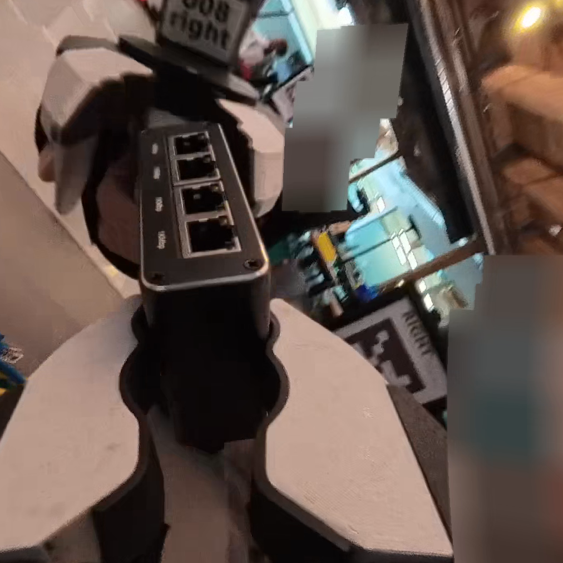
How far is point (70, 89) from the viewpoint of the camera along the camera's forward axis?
5.36 inches

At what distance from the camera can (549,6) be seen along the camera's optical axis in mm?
5063

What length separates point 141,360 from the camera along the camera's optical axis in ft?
0.32

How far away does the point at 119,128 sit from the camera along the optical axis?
0.597 feet

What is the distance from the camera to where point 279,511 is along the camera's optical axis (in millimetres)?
66

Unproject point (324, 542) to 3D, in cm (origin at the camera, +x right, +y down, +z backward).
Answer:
(0.6, 3.8, -6.2)

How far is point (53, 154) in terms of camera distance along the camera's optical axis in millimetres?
161

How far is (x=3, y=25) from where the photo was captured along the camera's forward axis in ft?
1.10

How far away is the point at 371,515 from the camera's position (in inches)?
2.63

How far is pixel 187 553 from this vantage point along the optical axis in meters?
0.36
